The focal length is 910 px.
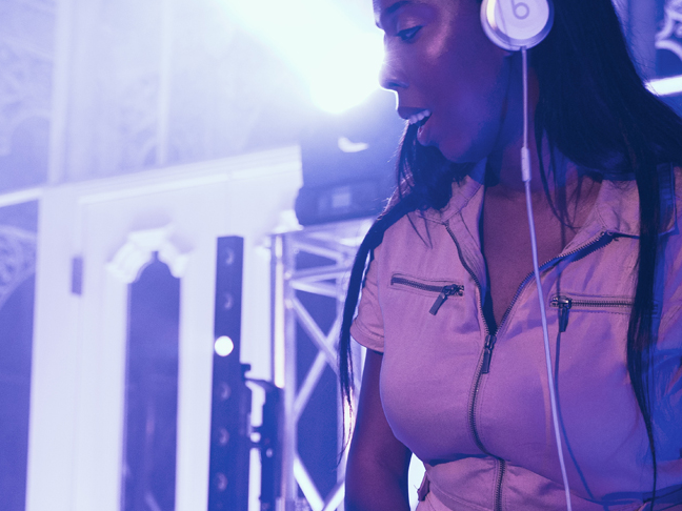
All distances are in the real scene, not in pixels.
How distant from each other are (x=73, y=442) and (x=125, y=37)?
82.8 inches

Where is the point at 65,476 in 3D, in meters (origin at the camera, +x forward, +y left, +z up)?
(4.60, 1.36, -1.10)

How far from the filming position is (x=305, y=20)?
4.18m

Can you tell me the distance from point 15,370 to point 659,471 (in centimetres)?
488

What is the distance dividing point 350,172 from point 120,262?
1987 millimetres

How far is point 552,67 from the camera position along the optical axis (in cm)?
103

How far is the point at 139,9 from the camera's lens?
4.81 meters

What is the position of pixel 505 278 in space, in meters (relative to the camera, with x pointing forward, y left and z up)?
(1.04, -0.19, -0.03)

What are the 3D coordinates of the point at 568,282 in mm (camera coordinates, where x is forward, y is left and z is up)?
(947, -237, -28)

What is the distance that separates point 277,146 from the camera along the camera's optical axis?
423 cm

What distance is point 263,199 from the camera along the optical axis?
4.30m

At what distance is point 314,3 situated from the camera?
4175 millimetres

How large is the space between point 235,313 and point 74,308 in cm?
189

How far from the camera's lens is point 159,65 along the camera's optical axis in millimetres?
4705

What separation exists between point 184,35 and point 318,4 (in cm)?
85

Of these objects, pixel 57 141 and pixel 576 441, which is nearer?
pixel 576 441

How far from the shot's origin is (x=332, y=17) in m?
4.15

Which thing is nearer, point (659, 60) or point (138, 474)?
point (659, 60)

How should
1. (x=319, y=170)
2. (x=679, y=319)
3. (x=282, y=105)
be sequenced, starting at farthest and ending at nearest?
1. (x=282, y=105)
2. (x=319, y=170)
3. (x=679, y=319)

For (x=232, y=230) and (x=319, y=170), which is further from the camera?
(x=232, y=230)

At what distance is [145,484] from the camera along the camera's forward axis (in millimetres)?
4538

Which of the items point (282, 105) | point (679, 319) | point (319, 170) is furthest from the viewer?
point (282, 105)

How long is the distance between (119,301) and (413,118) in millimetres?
3824
